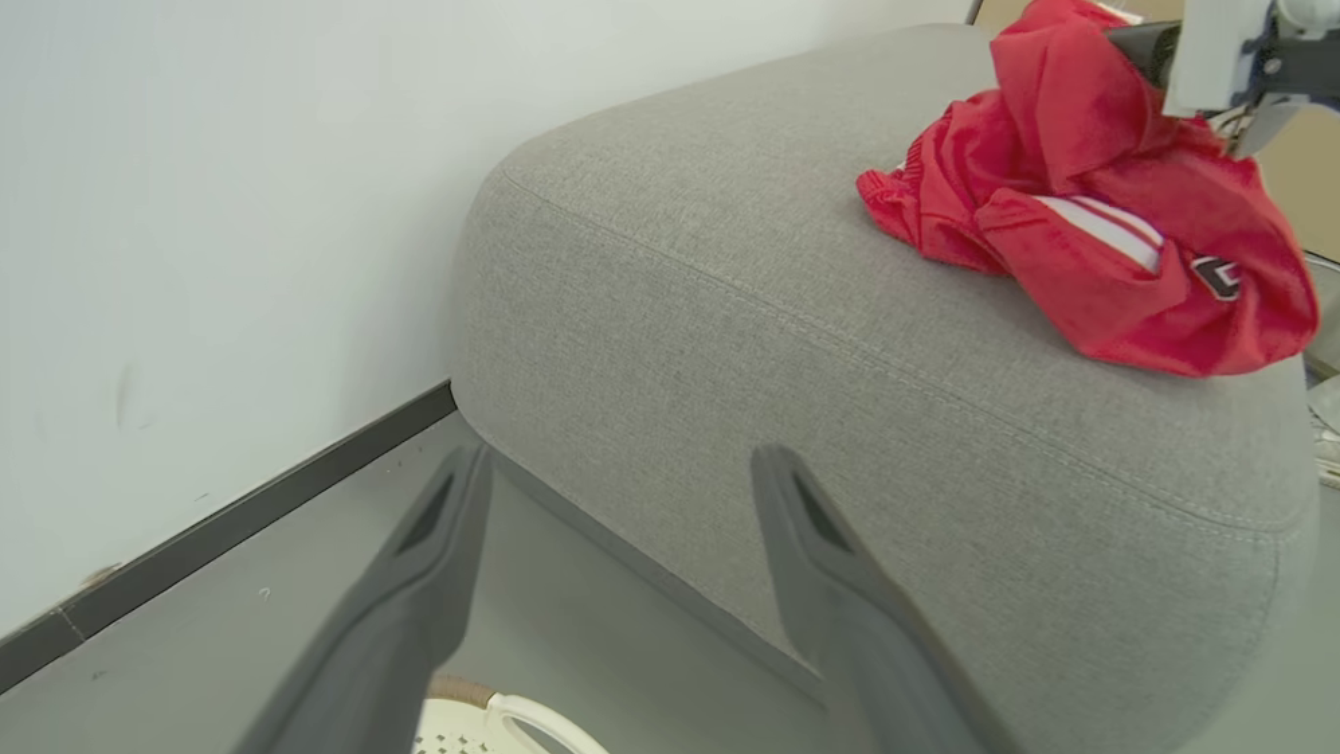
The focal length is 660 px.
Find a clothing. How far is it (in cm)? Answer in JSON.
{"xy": [1100, 230], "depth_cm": 28.1}
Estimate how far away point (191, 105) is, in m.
0.37
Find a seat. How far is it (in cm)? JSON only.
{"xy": [853, 378], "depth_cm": 33.8}
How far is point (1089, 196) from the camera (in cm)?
28.9
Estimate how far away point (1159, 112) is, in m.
0.27
